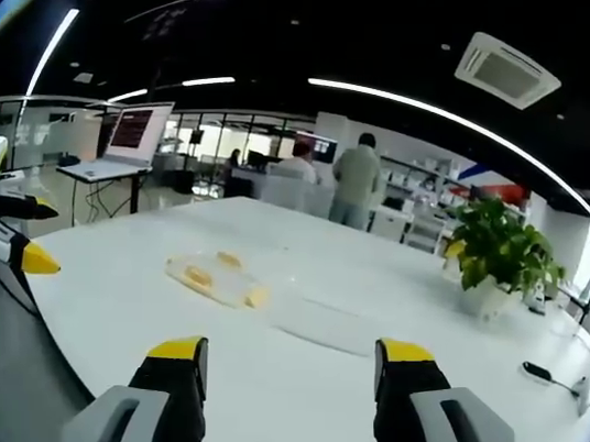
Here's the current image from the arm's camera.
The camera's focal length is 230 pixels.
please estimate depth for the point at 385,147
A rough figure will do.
5582 mm.
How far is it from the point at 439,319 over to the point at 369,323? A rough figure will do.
216 mm.
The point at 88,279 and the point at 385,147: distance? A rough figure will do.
6301 mm.
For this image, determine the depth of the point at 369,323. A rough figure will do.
382 mm.
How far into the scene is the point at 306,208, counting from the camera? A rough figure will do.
1603 mm.
